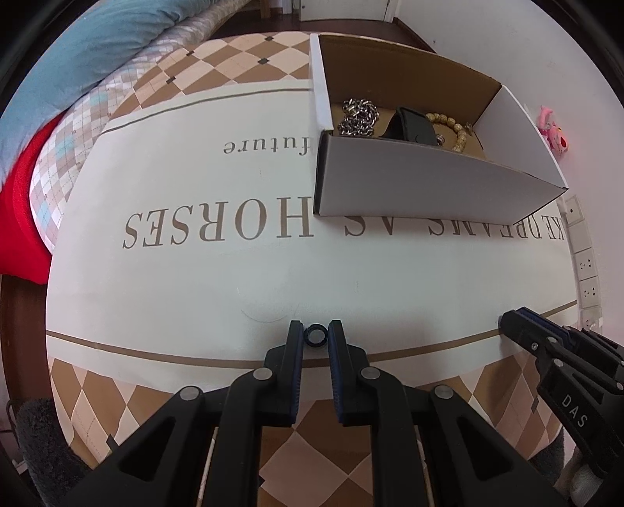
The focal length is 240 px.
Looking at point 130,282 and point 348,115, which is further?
point 348,115

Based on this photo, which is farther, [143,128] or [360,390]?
[143,128]

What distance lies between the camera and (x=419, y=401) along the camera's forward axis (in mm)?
64

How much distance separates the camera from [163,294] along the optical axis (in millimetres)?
130

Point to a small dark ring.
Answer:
(315,335)

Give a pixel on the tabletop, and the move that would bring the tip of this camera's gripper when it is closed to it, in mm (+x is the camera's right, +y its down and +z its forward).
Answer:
(195, 280), offset (-72, -25, 3)

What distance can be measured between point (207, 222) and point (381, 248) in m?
0.112

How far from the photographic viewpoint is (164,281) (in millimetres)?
132

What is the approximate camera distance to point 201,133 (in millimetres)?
164

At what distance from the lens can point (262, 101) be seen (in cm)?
17.5

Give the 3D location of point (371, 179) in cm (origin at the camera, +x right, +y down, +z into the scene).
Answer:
(2.8, -4.1, 10.9)

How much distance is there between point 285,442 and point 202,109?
10.74 inches

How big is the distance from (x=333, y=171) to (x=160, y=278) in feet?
0.402

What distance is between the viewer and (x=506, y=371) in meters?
0.125

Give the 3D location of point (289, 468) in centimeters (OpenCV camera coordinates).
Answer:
(-1.5, 12.4, 10.6)

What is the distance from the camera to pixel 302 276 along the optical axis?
5.40 inches

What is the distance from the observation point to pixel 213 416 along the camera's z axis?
0.060 meters

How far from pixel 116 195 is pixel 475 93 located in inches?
13.15

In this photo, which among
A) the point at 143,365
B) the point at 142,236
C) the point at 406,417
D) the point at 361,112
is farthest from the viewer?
the point at 361,112
